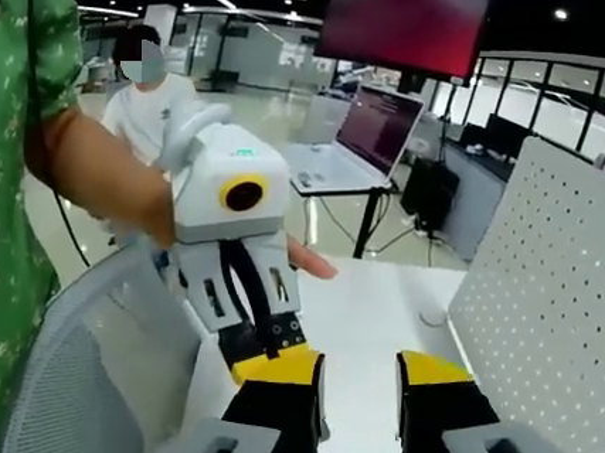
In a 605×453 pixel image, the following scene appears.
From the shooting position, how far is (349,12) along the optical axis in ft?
2.374

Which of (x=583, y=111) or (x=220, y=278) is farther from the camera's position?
(x=583, y=111)

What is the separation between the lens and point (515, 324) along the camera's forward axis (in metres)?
0.322

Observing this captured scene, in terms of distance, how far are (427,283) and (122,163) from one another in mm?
602

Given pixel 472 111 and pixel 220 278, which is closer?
pixel 220 278

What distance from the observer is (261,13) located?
4939 mm

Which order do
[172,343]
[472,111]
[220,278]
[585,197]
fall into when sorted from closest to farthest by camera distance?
[220,278]
[585,197]
[172,343]
[472,111]

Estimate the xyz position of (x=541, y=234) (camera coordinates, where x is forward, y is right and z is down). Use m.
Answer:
(0.298, 0.307, 0.014)

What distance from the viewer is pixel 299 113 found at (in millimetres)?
4919

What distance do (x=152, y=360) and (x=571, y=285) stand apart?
508 mm

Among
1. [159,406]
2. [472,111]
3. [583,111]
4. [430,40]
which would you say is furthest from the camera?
[472,111]

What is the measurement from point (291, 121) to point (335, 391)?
15.796 ft

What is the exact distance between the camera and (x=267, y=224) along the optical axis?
202 mm

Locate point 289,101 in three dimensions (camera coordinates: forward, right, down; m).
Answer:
(5.167, -0.297, -2.277)

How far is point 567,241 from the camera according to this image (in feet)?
0.824

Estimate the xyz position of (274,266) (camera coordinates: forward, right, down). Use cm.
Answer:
(20.1, -1.9, 2.7)

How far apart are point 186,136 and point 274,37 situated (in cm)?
615.8

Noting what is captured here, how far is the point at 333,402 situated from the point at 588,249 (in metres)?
0.371

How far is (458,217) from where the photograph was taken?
2284mm

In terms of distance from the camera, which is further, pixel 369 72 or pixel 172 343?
pixel 369 72

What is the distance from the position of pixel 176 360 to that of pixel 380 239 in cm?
215.7

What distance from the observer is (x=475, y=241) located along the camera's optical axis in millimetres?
2048

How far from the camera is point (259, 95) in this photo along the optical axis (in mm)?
5427
